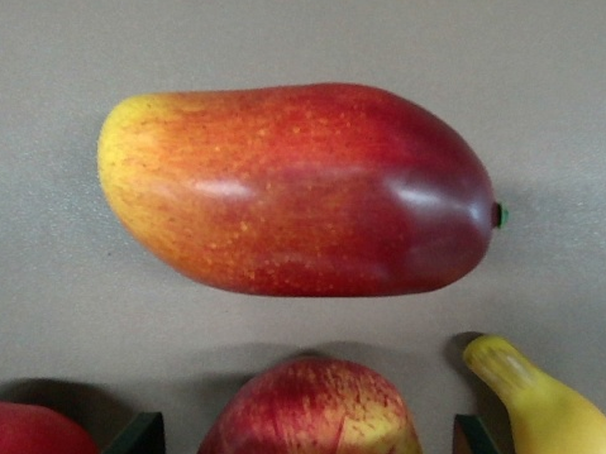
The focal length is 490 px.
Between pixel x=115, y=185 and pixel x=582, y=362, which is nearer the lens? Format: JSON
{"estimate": "pixel x=115, y=185"}
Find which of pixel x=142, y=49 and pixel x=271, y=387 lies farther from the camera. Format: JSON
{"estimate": "pixel x=142, y=49"}
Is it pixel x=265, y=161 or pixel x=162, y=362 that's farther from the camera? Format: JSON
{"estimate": "pixel x=162, y=362"}
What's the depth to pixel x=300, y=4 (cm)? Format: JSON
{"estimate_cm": 18.3}
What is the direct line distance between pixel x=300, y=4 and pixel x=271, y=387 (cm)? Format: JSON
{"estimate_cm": 13.4}
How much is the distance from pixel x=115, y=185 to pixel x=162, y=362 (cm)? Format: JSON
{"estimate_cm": 7.7}
